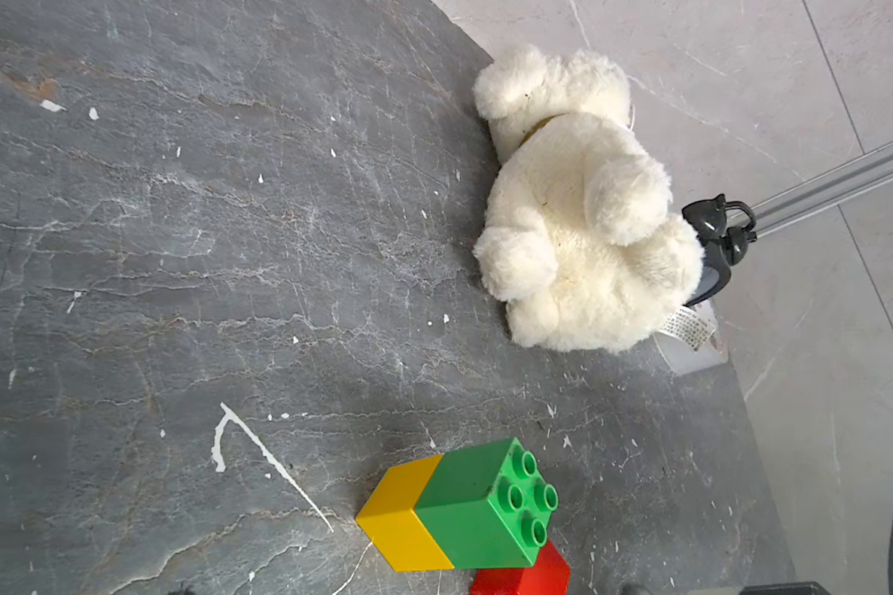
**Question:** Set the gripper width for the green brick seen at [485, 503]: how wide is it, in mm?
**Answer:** 48 millimetres

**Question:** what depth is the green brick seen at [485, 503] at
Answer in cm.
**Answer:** 18.0 centimetres

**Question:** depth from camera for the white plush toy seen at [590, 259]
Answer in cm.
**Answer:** 33.9 centimetres

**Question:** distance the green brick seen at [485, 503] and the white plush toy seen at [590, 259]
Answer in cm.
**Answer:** 21.3 centimetres

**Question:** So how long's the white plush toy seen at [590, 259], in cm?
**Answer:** 22.5 centimetres

